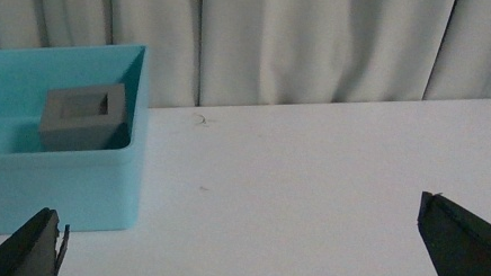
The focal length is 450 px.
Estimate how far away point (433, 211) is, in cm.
9.6
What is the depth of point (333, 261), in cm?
40.1
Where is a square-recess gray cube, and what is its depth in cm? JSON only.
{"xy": [83, 117], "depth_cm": 46.5}
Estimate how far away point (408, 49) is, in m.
0.585
